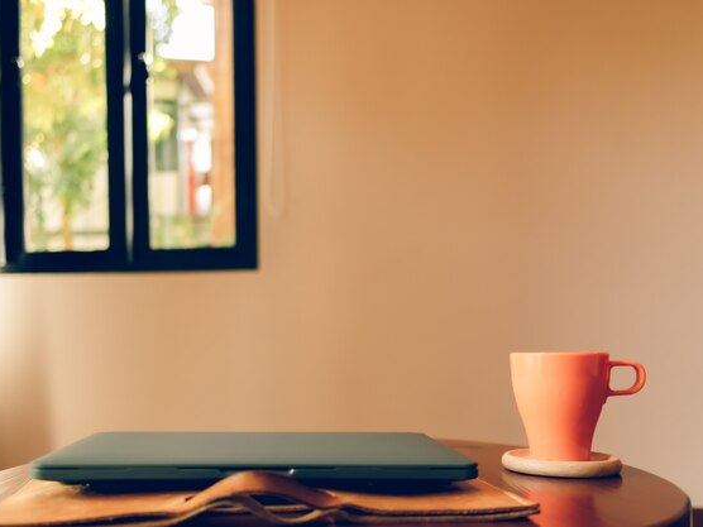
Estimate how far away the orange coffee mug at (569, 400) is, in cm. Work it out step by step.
Opposite edges: (510, 380), (646, 380)
Real size ≈ 14.0 cm
Apparent size = 646 - 510 = 136 px
Focal length ≈ 860 px
Distance = focal length × real size / apparent size = 860 × 14.0 / 136 = 88.5 cm
